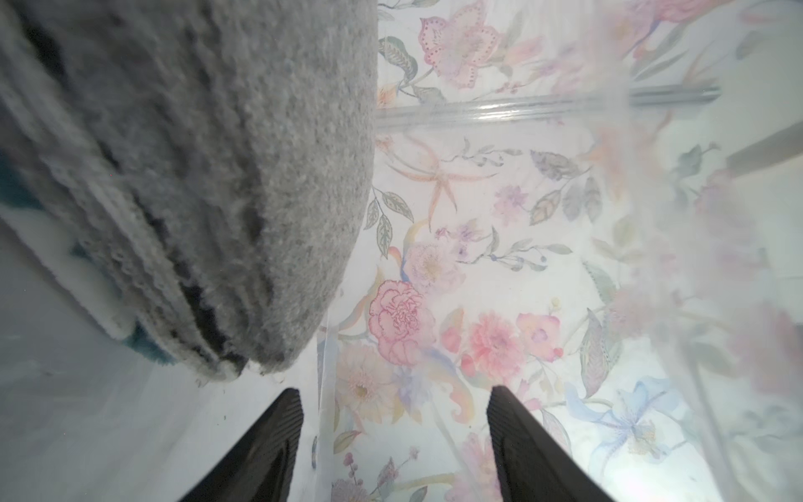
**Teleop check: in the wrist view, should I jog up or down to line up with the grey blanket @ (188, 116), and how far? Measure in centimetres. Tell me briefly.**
8.4 cm up relative to the gripper axis.

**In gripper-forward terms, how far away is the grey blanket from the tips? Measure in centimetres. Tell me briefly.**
Around 0.7 cm to go.

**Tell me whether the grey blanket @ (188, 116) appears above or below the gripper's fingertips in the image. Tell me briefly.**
In the image, the grey blanket @ (188, 116) is above the gripper's fingertips.

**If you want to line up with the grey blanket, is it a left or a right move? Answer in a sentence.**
It's left for the grey blanket.

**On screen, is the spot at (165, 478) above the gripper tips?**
No.

